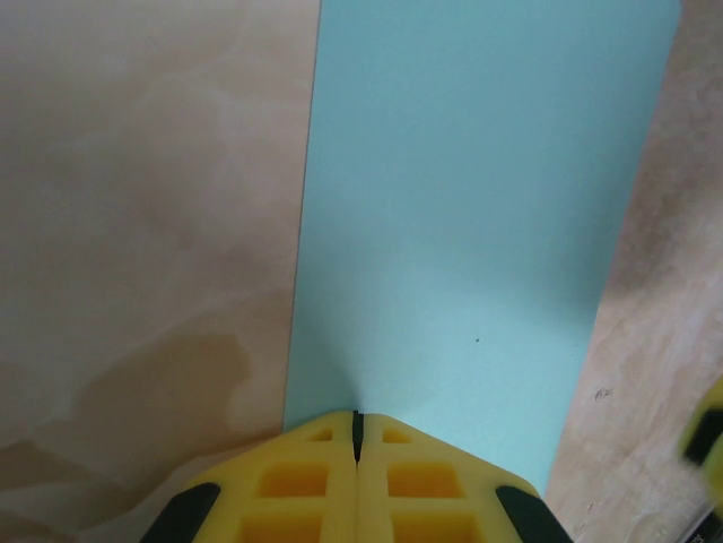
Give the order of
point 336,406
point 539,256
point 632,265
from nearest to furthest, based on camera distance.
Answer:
point 336,406, point 539,256, point 632,265

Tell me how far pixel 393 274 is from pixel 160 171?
0.153 ft

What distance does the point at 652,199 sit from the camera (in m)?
0.141

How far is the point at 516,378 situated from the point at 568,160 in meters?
0.061

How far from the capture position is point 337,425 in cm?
8.3

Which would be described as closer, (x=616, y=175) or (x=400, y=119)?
(x=400, y=119)

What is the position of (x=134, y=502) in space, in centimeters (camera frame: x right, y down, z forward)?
(-3.6, 3.7, 7.2)

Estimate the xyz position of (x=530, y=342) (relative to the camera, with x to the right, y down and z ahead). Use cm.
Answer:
(5.0, 1.9, 12.6)

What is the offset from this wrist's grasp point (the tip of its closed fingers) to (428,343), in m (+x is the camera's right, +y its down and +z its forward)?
(0.016, -0.019, 0.007)

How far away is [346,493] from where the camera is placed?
6.1 cm

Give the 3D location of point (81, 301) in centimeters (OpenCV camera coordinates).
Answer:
(-3.6, 0.3, 5.8)

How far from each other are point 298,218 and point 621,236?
0.370ft

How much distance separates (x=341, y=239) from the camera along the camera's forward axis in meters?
0.079

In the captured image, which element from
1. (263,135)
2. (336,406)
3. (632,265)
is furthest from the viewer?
(632,265)

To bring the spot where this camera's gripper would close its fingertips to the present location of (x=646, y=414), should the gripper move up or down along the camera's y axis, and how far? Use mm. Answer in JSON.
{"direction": "down", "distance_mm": 31}

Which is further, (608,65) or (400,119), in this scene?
(608,65)

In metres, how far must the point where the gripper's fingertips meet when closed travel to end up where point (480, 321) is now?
0.041

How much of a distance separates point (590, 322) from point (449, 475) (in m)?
0.097

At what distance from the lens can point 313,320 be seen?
81mm

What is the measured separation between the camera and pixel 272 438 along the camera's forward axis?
0.084 metres

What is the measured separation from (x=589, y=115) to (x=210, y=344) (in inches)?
4.04

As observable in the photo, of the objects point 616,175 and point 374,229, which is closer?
point 374,229

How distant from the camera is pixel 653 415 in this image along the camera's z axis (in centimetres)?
21.2

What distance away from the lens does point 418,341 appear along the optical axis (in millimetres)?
99

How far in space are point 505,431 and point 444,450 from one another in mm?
70

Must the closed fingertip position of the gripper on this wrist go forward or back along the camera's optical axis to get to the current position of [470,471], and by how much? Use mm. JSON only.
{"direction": "back", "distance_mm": 26}

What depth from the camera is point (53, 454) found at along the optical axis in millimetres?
62
